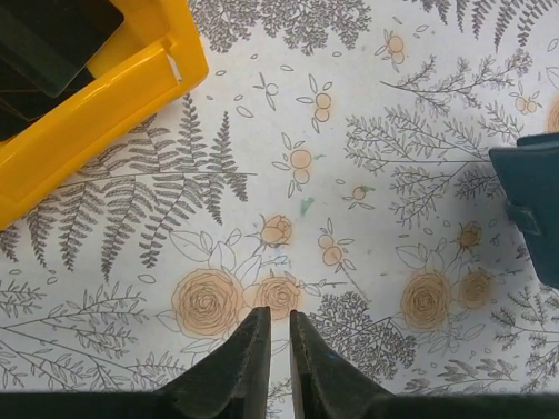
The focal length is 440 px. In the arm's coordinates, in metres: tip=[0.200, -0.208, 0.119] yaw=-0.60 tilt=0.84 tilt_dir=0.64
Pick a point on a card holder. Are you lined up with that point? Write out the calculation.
Card holder: at (557, 180)
Going straight down, the gripper lands at: (216, 283)
Error right in the picture ~ 0.173 m
Error up in the picture ~ 0.060 m
Picture right, in the arm's axes = (cos(yaw), sin(yaw)) = (cos(-0.60), sin(-0.60)) = (0.825, -0.565)
Picture up, in the arm's axes = (-sin(yaw), cos(yaw)) = (0.565, 0.825)
Move = error right * picture right + error up * picture up = 0.173 * (0.825, -0.565) + 0.060 * (0.565, 0.825) = (0.177, -0.048) m
Target = tip + move = (0.200, -0.208) + (0.177, -0.048) = (0.377, -0.256) m
Distance to move = sqrt(0.177**2 + (-0.048)**2) = 0.183 m
Lined up (within 0.02 m)? 0.183 >= 0.02, so no
